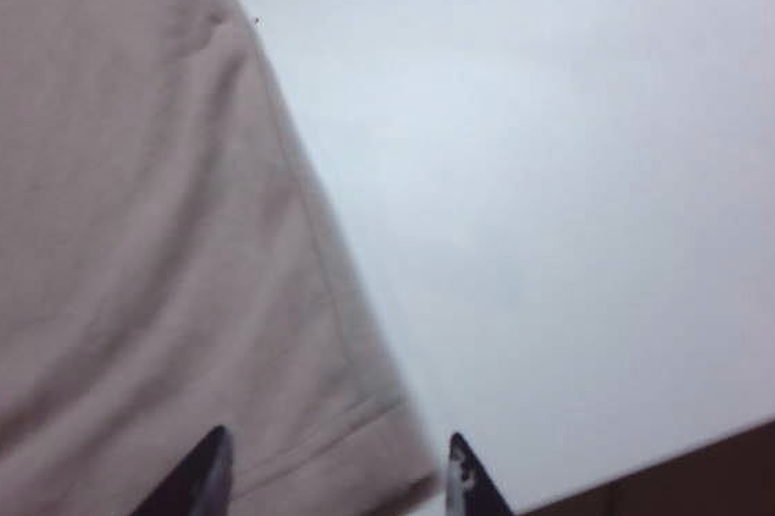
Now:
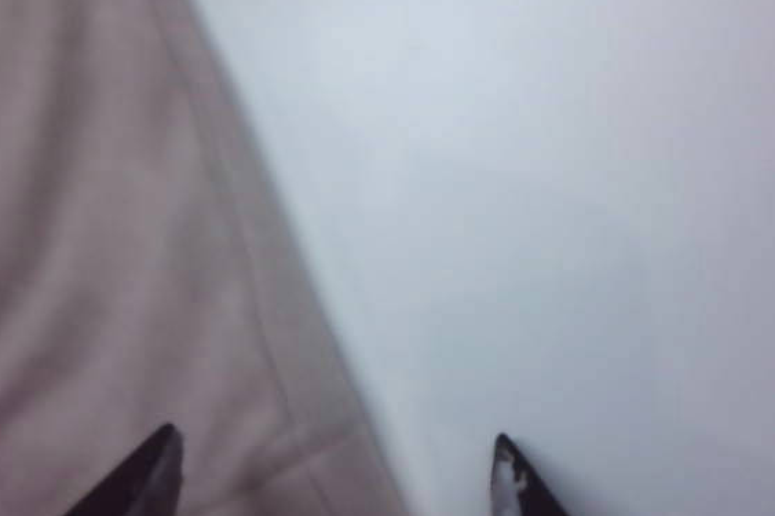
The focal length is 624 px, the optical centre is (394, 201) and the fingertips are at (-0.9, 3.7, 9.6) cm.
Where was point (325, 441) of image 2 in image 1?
[386, 407]
